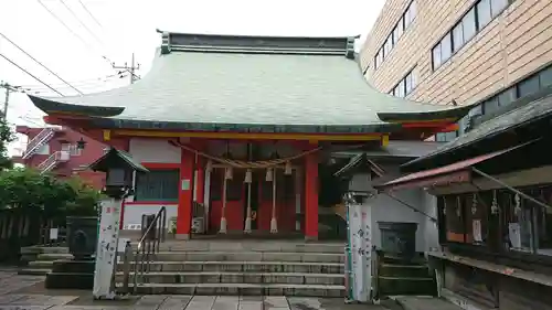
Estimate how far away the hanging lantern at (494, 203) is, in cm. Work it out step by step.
Opposite edges: (493, 190), (495, 214)
Real size ≈ 31.8 cm
Apparent size = √((495 - 493)² + (214 - 190)²) = 24 px
Focal length ≈ 400 px
Depth = focal length · real size / apparent size = 400 · 31.8 / 24 = 530.0 cm
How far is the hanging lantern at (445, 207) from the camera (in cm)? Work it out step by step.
Opposite edges: (445, 197), (444, 214)
Real size ≈ 31.6 cm
Apparent size = √((445 - 444)² + (214 - 197)²) = 17 px
Depth = focal length · real size / apparent size = 400 · 31.6 / 17 = 743.5 cm
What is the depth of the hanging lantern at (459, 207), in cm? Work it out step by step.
Opposite edges: (458, 195), (458, 216)
Real size ≈ 35.6 cm
Apparent size = 216 - 195 = 21 px
Depth = focal length · real size / apparent size = 400 · 35.6 / 21 = 678.1 cm
